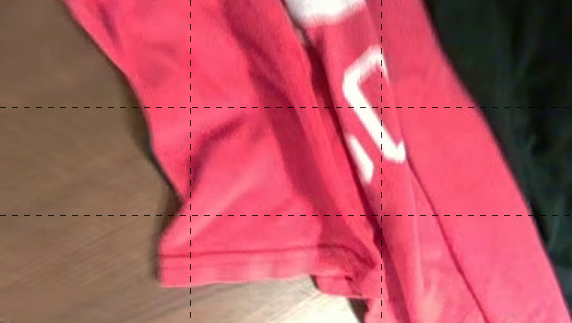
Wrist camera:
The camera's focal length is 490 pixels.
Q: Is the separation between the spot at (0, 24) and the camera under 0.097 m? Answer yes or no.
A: no
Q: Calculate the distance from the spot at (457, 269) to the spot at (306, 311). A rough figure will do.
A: 0.09 m
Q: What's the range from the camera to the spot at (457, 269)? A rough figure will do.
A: 0.29 m
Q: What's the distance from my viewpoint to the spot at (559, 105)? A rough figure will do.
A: 0.32 m
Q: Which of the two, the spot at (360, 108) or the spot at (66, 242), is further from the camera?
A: the spot at (360, 108)
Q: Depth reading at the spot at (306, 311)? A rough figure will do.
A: 0.26 m
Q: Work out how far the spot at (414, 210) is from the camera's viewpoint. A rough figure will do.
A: 0.26 m
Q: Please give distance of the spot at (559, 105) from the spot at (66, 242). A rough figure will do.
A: 0.30 m
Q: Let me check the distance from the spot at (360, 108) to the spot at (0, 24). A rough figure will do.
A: 0.18 m
